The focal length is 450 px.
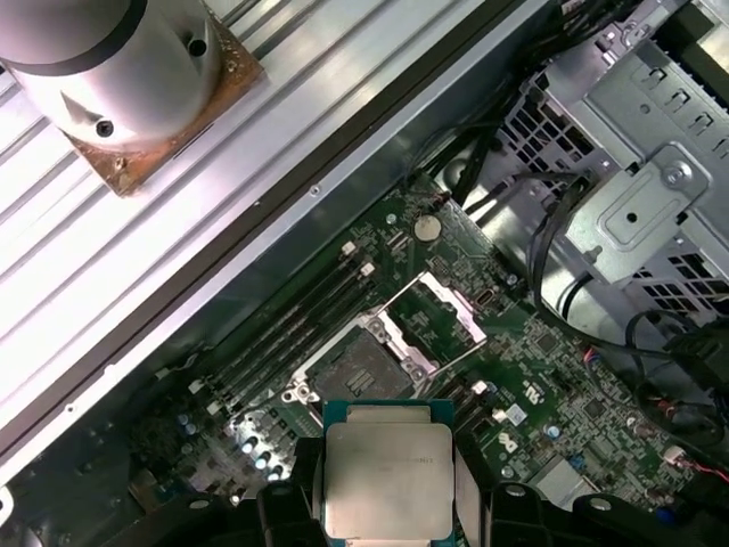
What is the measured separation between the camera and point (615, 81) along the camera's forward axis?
0.26 meters

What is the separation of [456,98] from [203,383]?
250mm

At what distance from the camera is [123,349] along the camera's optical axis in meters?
0.19

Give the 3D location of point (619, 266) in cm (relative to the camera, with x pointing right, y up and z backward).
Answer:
(14.7, 0.7, -25.6)

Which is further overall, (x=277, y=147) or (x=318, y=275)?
(x=277, y=147)

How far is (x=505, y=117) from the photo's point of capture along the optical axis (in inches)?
12.83

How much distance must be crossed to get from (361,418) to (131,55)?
0.900 feet

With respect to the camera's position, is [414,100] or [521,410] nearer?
[414,100]

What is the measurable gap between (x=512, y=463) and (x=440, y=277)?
14.5 centimetres

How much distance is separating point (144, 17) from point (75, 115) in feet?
0.31

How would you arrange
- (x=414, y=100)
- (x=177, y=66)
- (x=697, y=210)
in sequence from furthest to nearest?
1. (x=177, y=66)
2. (x=697, y=210)
3. (x=414, y=100)

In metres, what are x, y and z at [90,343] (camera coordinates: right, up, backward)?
(-0.216, -0.052, -0.357)

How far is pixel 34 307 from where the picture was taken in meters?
0.36

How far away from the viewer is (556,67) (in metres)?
0.27

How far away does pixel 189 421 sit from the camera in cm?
33.2

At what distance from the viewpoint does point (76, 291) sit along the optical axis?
1.187ft

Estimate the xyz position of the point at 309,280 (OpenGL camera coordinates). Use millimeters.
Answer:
(-39, -2, -338)

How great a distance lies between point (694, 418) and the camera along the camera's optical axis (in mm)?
320

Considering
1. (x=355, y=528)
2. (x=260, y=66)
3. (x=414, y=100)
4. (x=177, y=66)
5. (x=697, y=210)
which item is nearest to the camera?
(x=355, y=528)

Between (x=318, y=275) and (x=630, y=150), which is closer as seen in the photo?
(x=630, y=150)

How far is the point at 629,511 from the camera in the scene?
0.333ft

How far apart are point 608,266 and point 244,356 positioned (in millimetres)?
250

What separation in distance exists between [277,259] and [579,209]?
0.18 meters
